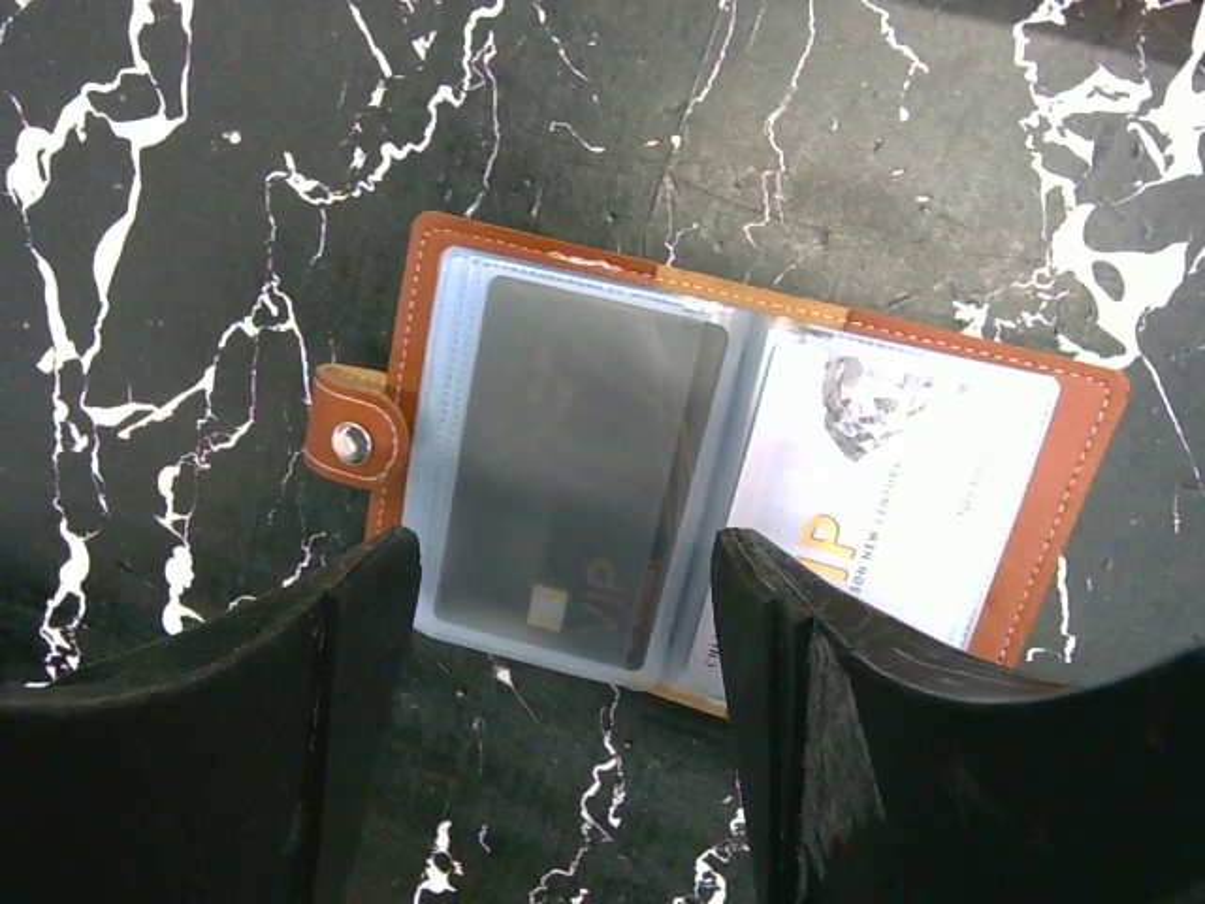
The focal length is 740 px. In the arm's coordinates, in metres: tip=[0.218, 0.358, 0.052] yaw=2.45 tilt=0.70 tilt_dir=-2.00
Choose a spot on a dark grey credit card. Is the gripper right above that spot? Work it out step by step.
Dark grey credit card: at (575, 462)
Going straight down, the gripper lands at: (587, 510)
Error right in the picture ≈ -0.003 m
Error up in the picture ≈ 0.012 m
Picture right, in the arm's axes = (cos(yaw), sin(yaw)) = (cos(2.45), sin(2.45)) = (-0.770, 0.638)
Picture up, in the arm's axes = (-sin(yaw), cos(yaw)) = (-0.638, -0.770)
Move = error right × picture right + error up × picture up = -0.003 × (-0.770, 0.638) + 0.012 × (-0.638, -0.770) = (-0.005, -0.011) m
Target = tip + move = (0.218, 0.358) + (-0.005, -0.011) = (0.213, 0.347) m
Distance to move = √((-0.005)² + (-0.011)²) = 0.012 m
Lined up (within 0.02 m)? 0.012 < 0.02, so yes
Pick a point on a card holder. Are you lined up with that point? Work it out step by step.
Card holder: at (1055, 547)
Going straight down, the gripper lands at: (587, 510)
Error right in the picture ≈ 0.102 m
Error up in the picture ≈ -0.002 m
Picture right, in the arm's axes = (cos(yaw), sin(yaw)) = (cos(2.45), sin(2.45)) = (-0.770, 0.638)
Picture up, in the arm's axes = (-sin(yaw), cos(yaw)) = (-0.638, -0.770)
Move = error right × picture right + error up × picture up = 0.102 × (-0.770, 0.638) + (-0.002) × (-0.638, -0.770) = (-0.077, 0.067) m
Target = tip + move = (0.218, 0.358) + (-0.077, 0.067) = (0.141, 0.425) m
Distance to move = √((-0.077)² + 0.067²) = 0.102 m
Lined up (within 0.02 m)? 0.102 ≥ 0.02, so no
